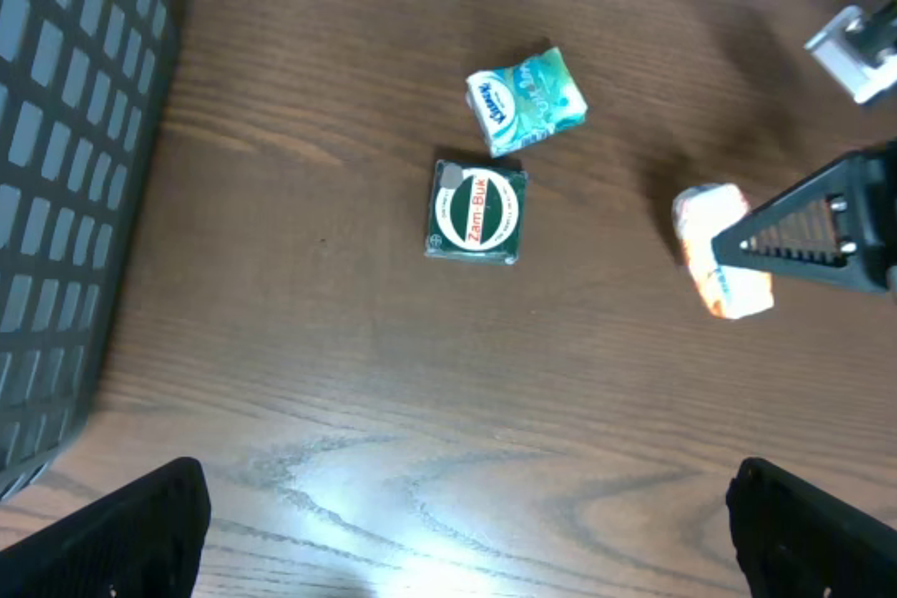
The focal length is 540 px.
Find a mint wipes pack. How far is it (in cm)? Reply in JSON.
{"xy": [524, 98], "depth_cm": 35.7}
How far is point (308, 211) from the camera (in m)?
0.374
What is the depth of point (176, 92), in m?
0.371
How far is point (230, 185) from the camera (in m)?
0.370
